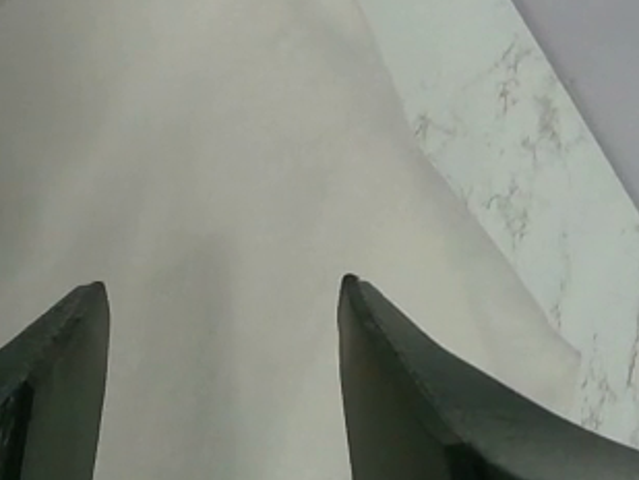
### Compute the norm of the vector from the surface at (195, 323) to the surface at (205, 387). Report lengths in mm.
17 mm

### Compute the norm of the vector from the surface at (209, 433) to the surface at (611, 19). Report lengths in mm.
387 mm

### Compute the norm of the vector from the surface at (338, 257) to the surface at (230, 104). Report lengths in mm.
55 mm

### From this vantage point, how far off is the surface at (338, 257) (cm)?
23.9 cm

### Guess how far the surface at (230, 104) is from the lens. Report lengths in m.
0.219 m

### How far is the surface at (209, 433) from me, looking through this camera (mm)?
215 mm

